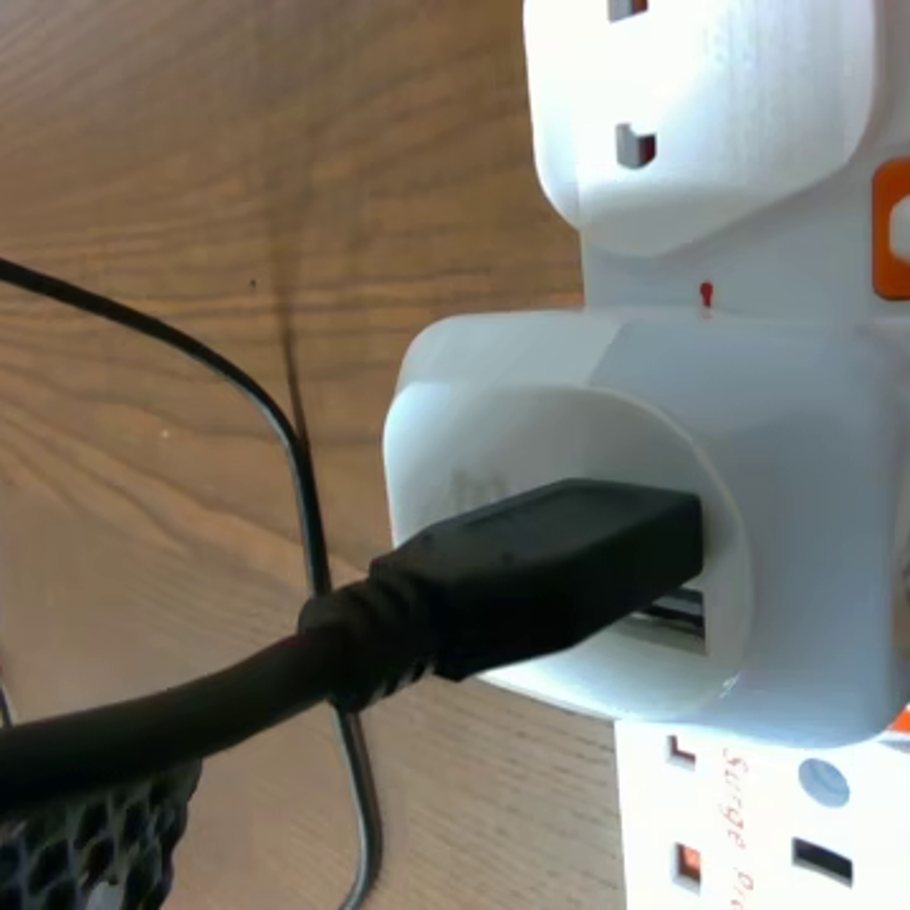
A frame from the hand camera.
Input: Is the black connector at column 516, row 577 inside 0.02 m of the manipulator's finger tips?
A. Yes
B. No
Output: B. No
